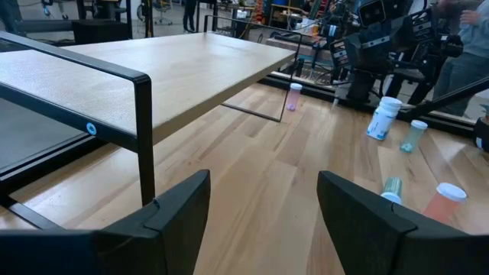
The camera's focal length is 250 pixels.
Q1. From where the fingers are now, what move reaches the pink bottle seen at column 451, row 195? Give all three directions. (Unit: centimetres) Number only. Positive means right and up and forward.
A1. [22.5, -10.2, 14.7]

